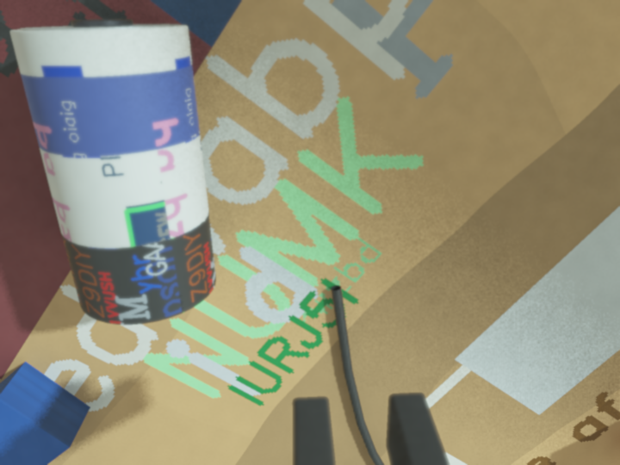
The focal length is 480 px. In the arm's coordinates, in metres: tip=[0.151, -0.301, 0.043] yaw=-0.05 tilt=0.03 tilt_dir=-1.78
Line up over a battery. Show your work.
Battery: pixel (122, 163)
Where the gripper would land: (333, 267)
Offset right in the image ≈ -0.043 m
Offset up in the image ≈ 0.043 m
Image right, in the arm's axes = (cos(yaw), sin(yaw)) = (cos(-0.05), sin(-0.05)) = (0.999, -0.050)
Image up, in the arm's axes = (-sin(yaw), cos(yaw)) = (0.050, 0.999)
Move = offset right · image right + offset up · image up = -0.043 · (0.999, -0.050) + 0.043 · (0.050, 0.999) = (-0.041, 0.045) m
New position = tip + move = (0.151, -0.301) + (-0.041, 0.045) = (0.110, -0.256) m
Distance to move = √((-0.041)² + 0.045²) = 0.061 m
Lined up already (within 0.02 m)? 0.061 ≥ 0.02, so no
